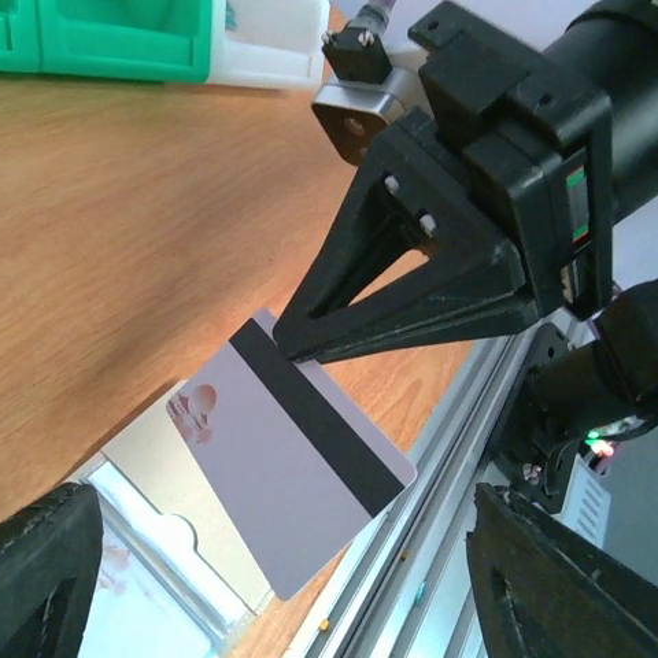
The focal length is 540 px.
1. Which direction of camera yaw, right or left, would take the green two-compartment bin at x=135, y=40 farther from the middle of the image?
right
2. Stitching this image onto the right end of a panorama, would the green two-compartment bin at x=135, y=40 sit nearer the stitch line than the far edge?
yes
